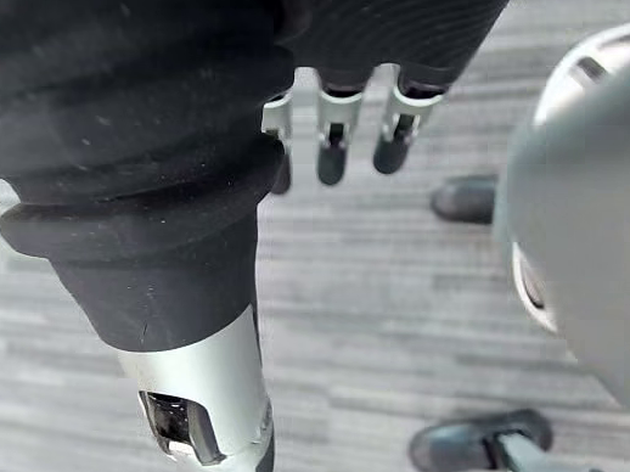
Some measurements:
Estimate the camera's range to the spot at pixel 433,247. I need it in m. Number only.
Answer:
0.583
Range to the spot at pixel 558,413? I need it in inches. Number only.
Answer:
21.3
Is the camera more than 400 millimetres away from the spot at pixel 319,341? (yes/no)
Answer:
Yes.
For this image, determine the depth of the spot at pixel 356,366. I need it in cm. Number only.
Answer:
59.3
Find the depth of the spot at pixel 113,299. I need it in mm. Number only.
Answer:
62
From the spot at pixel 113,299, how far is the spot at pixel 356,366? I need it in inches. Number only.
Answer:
22.7
